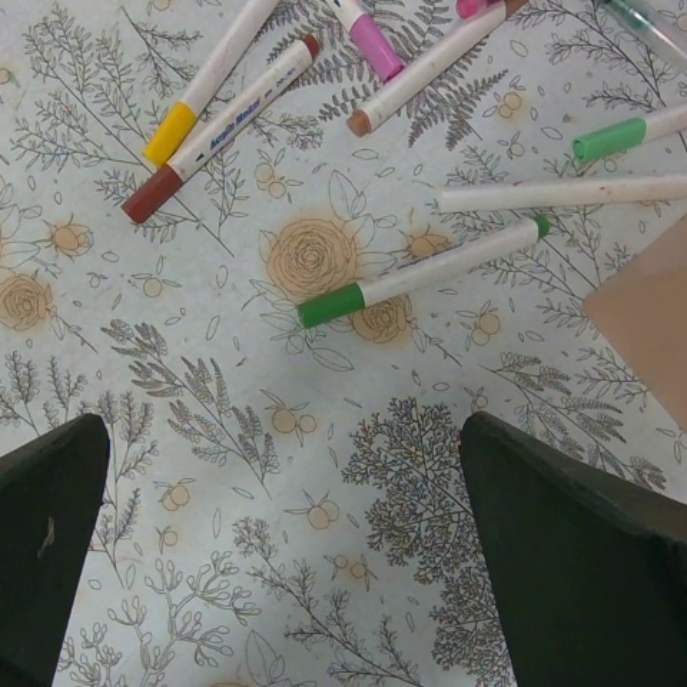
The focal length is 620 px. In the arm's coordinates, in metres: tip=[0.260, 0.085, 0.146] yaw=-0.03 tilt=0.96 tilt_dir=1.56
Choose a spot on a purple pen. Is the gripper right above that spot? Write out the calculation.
Purple pen: pixel (362, 29)
Spot straight below the gripper: (295, 415)
Offset right in the picture ≈ 0.034 m
Offset up in the picture ≈ 0.183 m
Picture right, in the arm's axes = (cos(yaw), sin(yaw)) = (cos(-0.03), sin(-0.03)) = (1.000, -0.030)
Picture up, in the arm's axes = (-sin(yaw), cos(yaw)) = (0.030, 1.000)
Move = offset right * picture right + offset up * picture up = 0.034 * (1.000, -0.030) + 0.183 * (0.030, 1.000) = (0.039, 0.182) m
Goal = tip + move = (0.260, 0.085) + (0.039, 0.182) = (0.299, 0.267) m
Distance to move = sqrt(0.039^2 + 0.182^2) = 0.186 m
Lined up (within 0.02 m)? 0.186 >= 0.02, so no
